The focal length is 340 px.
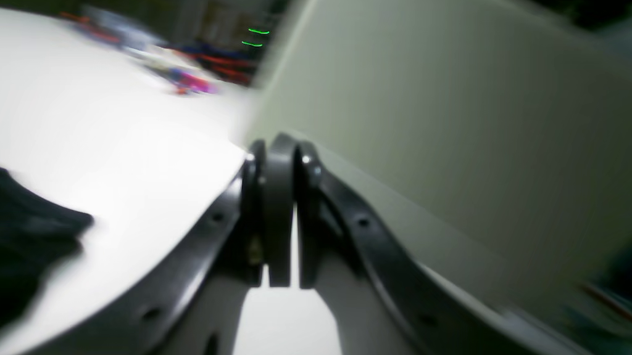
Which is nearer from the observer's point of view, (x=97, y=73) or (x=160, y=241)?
(x=160, y=241)

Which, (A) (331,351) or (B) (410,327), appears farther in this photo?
(A) (331,351)

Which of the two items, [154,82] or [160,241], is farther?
[154,82]

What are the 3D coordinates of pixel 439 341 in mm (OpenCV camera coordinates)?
(19, 25, 52)

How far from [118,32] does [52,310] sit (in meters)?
0.902

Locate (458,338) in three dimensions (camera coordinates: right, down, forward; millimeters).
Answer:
(22, 25, 53)

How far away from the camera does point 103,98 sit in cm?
59.5

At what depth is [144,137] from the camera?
548 mm

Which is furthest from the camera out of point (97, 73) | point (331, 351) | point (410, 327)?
point (97, 73)

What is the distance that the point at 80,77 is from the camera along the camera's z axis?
0.620 m

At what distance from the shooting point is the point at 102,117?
0.536m

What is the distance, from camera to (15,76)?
20.20 inches

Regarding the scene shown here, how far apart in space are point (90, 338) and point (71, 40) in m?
0.955

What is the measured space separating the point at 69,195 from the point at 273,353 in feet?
0.935

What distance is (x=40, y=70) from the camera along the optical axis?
569 millimetres

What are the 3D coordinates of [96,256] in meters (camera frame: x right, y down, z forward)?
(-0.217, 0.078, 0.314)

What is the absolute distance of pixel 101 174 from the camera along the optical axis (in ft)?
1.372

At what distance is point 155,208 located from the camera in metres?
0.415

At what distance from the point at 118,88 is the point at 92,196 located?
374 mm

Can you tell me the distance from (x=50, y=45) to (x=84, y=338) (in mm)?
881

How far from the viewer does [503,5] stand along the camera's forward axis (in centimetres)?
48.6

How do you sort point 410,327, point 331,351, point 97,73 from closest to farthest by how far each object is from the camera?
point 410,327
point 331,351
point 97,73

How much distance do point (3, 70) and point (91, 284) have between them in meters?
0.462
